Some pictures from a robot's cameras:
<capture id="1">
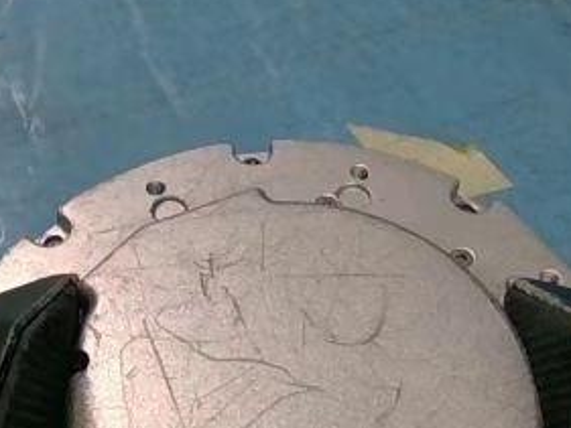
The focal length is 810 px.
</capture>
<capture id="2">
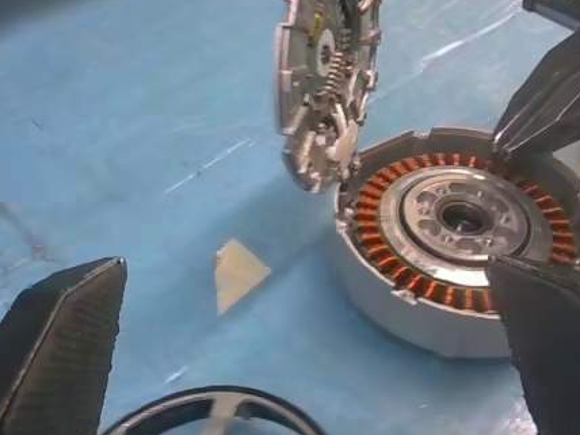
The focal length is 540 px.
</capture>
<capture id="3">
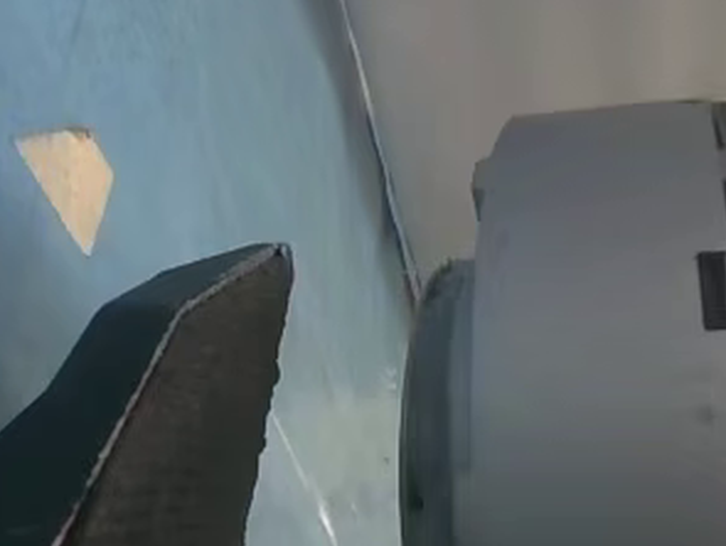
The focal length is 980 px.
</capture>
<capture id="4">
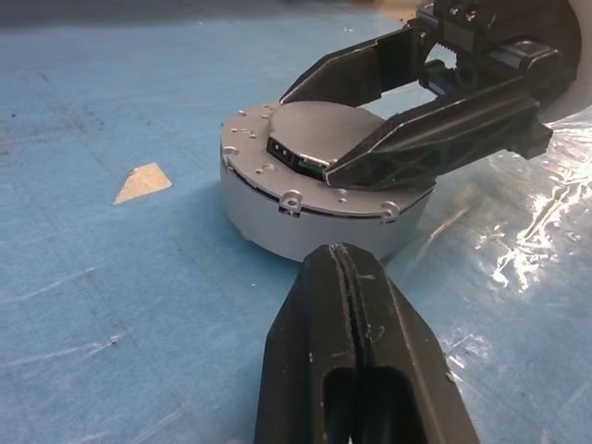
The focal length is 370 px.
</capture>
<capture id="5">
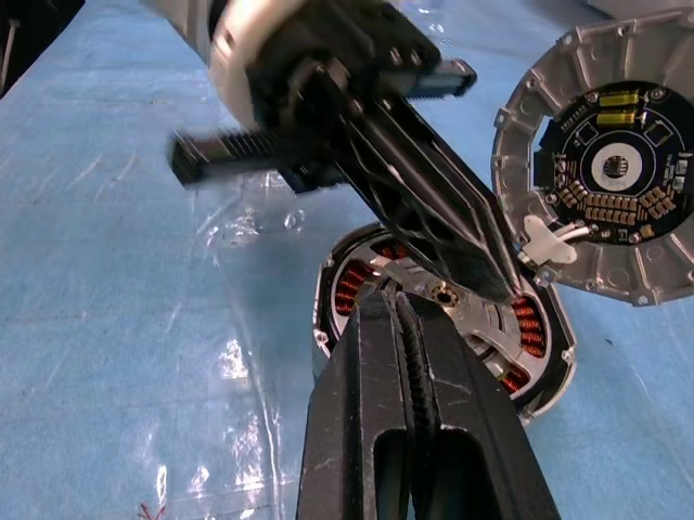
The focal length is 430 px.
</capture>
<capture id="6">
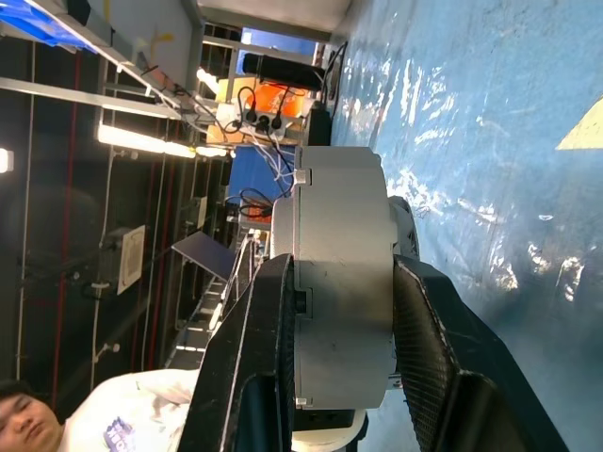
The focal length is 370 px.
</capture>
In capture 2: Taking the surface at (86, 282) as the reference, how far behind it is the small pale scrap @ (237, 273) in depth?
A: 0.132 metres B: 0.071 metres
A
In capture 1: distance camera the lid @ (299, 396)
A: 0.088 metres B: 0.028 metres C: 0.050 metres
A
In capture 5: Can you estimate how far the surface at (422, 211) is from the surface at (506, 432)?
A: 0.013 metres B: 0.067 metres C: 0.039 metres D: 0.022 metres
B
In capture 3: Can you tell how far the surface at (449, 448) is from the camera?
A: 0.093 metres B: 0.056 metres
A
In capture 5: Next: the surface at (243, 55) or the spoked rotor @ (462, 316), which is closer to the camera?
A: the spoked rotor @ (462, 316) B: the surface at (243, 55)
B
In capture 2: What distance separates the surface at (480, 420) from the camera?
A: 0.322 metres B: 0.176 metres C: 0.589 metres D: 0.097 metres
B
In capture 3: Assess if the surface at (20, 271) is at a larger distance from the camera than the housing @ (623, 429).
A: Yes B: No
A
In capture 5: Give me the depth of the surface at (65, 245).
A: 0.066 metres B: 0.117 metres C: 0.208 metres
C
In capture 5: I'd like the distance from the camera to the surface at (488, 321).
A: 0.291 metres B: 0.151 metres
B
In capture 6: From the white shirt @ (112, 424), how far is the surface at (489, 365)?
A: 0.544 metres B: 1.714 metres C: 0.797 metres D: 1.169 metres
D
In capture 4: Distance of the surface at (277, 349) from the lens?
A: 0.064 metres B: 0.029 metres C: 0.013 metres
A
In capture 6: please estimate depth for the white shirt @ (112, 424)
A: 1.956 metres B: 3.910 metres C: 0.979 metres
C
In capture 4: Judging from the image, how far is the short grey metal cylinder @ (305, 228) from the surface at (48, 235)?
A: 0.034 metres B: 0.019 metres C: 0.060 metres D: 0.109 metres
D
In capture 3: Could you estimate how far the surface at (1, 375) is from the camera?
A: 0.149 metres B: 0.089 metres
A
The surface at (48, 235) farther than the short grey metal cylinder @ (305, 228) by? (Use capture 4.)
0.021 metres
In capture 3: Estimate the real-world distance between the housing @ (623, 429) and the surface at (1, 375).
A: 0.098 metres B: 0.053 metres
A
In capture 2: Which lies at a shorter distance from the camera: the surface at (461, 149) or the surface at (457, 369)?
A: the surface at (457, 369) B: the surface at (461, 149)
A
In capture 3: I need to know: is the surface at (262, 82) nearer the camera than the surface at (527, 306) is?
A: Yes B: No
B
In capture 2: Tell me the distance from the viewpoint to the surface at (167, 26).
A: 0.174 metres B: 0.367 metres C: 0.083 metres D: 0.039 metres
B
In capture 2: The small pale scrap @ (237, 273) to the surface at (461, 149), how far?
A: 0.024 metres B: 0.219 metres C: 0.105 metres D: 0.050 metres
C
